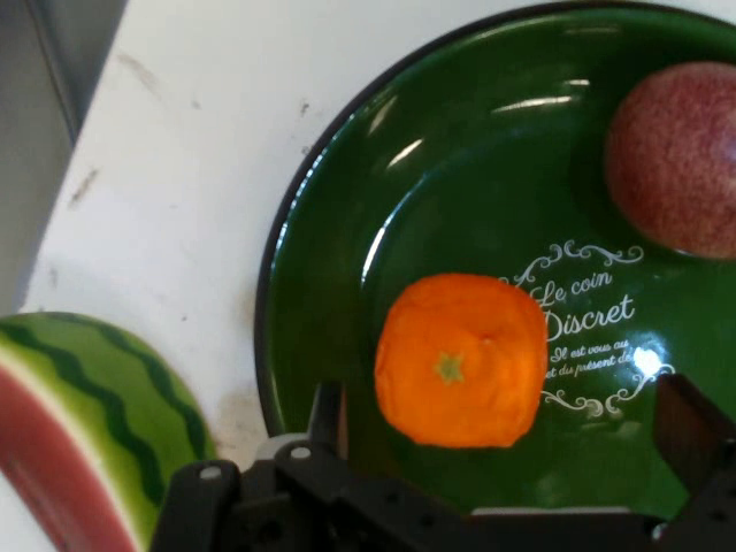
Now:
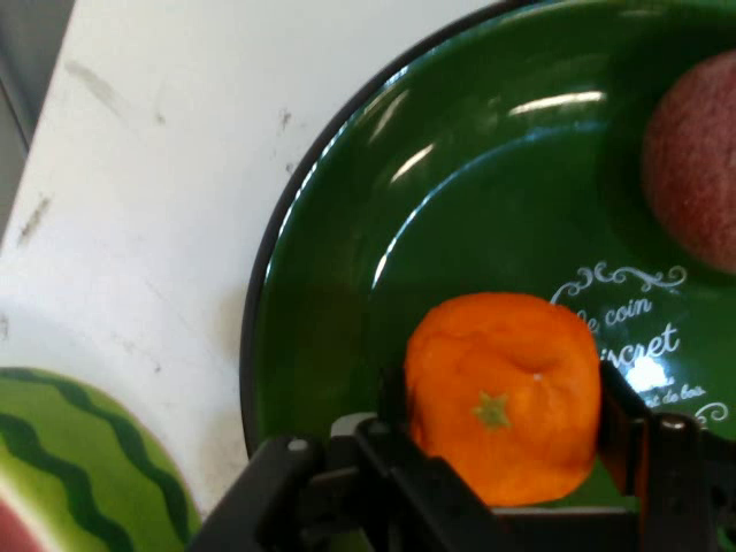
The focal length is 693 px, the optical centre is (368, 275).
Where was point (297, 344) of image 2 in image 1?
[304, 301]
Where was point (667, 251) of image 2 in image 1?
[627, 233]
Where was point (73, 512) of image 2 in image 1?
[111, 427]
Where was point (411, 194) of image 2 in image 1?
[407, 177]
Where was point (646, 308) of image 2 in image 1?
[607, 281]
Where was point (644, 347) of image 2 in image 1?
[604, 314]
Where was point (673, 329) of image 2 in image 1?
[629, 299]
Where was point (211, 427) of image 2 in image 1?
[228, 371]
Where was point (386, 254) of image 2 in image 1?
[384, 228]
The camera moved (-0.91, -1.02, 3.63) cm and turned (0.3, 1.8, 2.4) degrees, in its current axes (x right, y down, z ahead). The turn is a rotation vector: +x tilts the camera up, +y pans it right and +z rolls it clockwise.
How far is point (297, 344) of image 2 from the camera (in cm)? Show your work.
In image 1: (304, 301)
Lens distortion: small
Without the rotation = (304, 301) rotated by (-0.3, -1.8, -2.4) degrees = (283, 308)
Shift in y = 308 − 344 = -36 px
Pixels from centre = 308 − 275 = 33 px
Depth = (focal length × move down − pixels from centre × move ahead) ÷ shift = (693 × (-1.02) − 33 × 3.63) ÷ (-36) = (-706.86 − 119.79) ÷ (-36) = -826.65 ÷ (-36) = 23.0 cm
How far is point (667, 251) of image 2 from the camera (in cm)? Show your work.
In image 1: (627, 233)
Lens distortion: small
Without the rotation = (627, 233) rotated by (-0.3, -1.8, -2.4) degrees = (601, 227)
Shift in x = 601 − 667 = -66 px
Pixels from centre = 601 − 368 = 233 px
Depth = (focal length × move right − pixels from centre × move ahead) ÷ shift = (693 × (-0.91) − 233 × 3.63) ÷ (-66) = (-630.63 − 845.79) ÷ (-66) = -1476.42 ÷ (-66) = 22.4 cm
